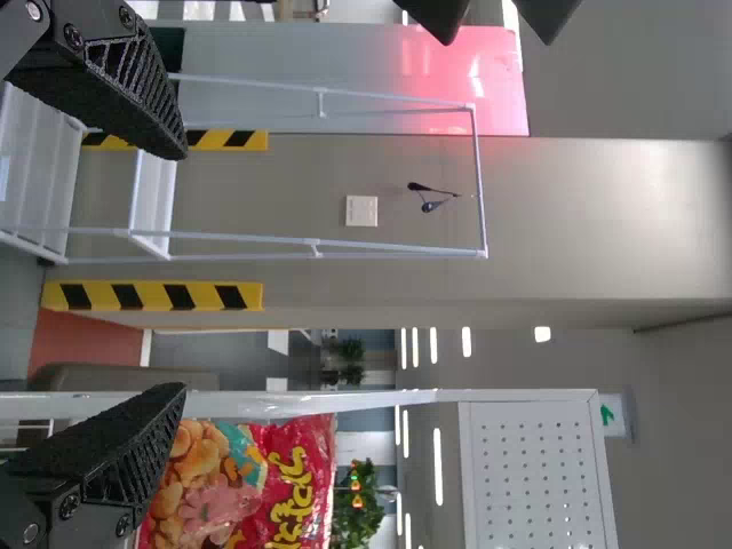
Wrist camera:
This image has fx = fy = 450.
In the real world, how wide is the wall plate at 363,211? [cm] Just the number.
12.2
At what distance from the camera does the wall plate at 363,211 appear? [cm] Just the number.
172.0
